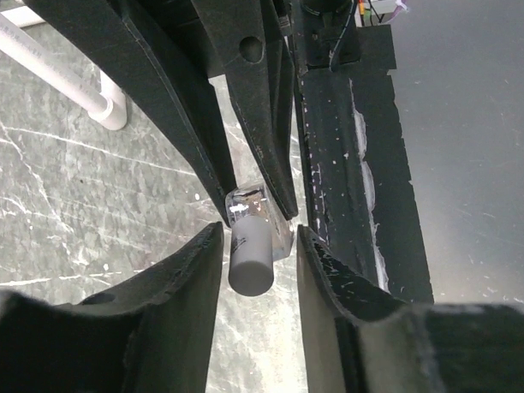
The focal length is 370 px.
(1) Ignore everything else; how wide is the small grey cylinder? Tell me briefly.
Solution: 1.4 cm or so.
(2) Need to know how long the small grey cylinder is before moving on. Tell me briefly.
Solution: About 3.1 cm.
